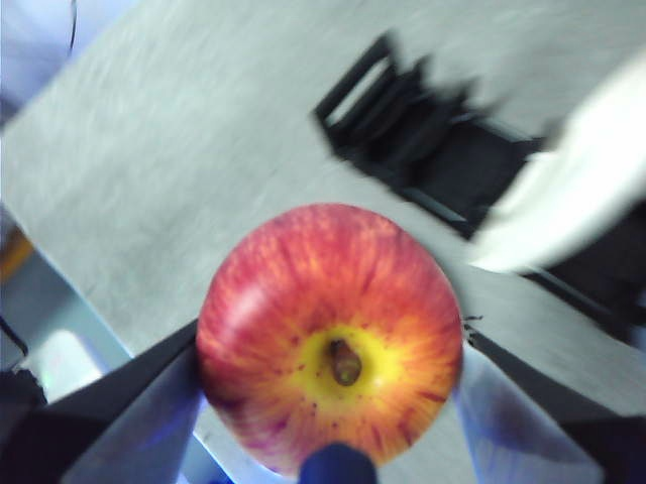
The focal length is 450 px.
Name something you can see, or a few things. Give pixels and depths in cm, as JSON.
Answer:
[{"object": "red-yellow apple", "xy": [332, 334], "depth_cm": 10.8}]

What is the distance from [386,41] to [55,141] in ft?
1.55

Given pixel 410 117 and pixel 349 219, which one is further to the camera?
pixel 410 117

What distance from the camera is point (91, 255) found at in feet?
1.76

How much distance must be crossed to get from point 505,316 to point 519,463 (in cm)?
32.0

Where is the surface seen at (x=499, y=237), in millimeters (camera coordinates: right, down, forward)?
(114, -2, 310)

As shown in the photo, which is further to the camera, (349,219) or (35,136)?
(35,136)

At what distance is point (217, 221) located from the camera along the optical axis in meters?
0.51

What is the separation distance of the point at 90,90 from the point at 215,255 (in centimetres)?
35.3

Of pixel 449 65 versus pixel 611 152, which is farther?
pixel 449 65

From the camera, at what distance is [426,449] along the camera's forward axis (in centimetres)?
37.6

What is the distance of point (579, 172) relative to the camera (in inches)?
9.76

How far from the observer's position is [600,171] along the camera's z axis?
0.24m

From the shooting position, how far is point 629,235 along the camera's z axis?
393 mm

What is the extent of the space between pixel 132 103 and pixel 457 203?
0.46 m

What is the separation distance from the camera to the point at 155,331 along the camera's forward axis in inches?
18.81

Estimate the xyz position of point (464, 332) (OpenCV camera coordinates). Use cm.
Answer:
(3.6, 2.5, 12.4)

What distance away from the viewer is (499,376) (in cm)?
10.4
